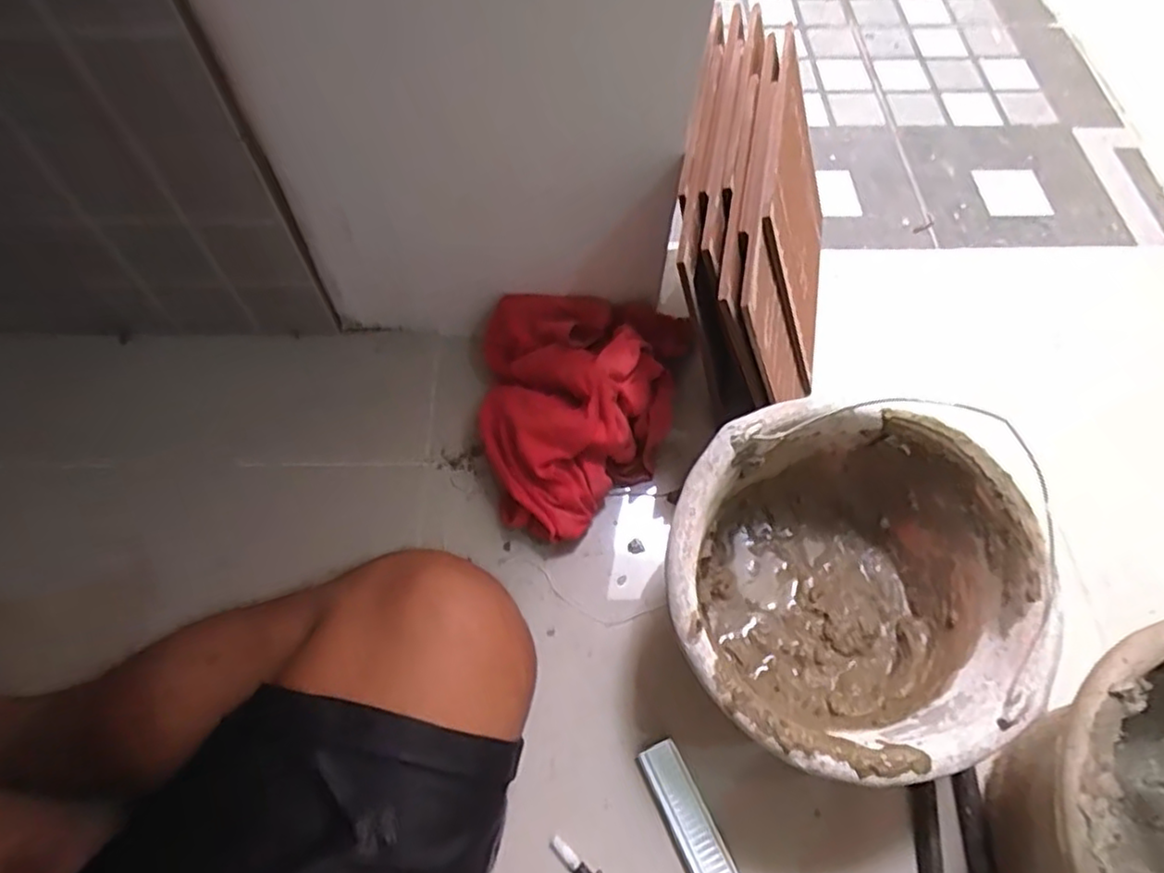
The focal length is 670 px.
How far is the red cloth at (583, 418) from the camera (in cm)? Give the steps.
Edge pixels: (577, 296), (577, 541)
True size ≈ 23.0 cm
Size in pixels = 541 - 296 = 245 px
Distance from the camera = focal length × true size / size in pixels = 670 × 23.0 / 245 = 62.9 cm
